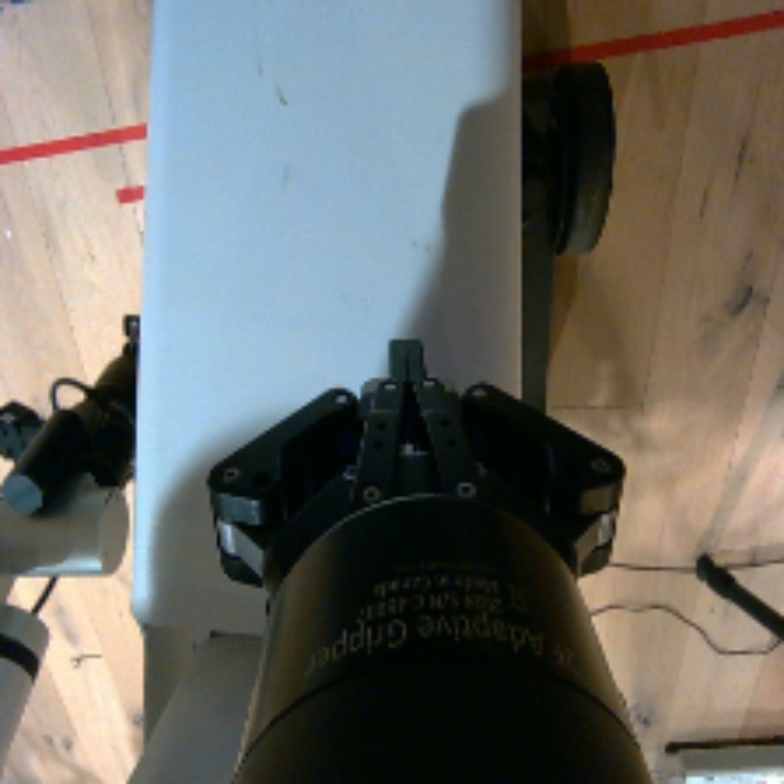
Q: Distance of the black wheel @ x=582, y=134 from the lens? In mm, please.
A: 510mm
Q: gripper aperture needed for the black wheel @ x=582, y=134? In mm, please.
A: 58mm
